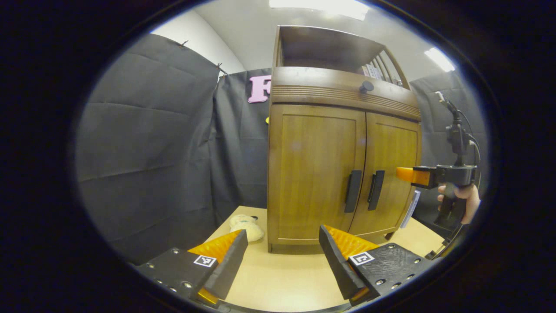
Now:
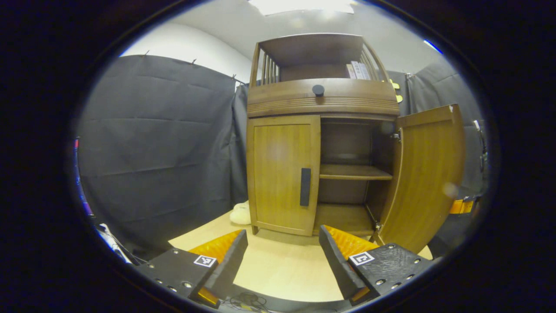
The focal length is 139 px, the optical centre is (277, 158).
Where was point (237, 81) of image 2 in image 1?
[221, 71]
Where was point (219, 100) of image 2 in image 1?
[200, 88]
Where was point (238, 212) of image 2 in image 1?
[240, 226]
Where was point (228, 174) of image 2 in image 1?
[206, 176]
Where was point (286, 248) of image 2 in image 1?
[312, 258]
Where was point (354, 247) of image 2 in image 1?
on the gripper
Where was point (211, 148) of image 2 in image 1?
[188, 146]
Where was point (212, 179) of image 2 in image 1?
[189, 183]
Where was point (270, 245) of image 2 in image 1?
[293, 258]
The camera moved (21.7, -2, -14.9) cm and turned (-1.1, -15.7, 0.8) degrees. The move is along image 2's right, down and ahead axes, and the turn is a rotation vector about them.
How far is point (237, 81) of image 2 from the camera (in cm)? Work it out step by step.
Same point in image 1: (221, 71)
Lens distortion: too large to triangulate
Estimated depth ≈ 161.2 cm
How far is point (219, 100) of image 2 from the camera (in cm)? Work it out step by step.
Same point in image 1: (200, 88)
Lens distortion: too large to triangulate
Estimated depth ≈ 136.1 cm
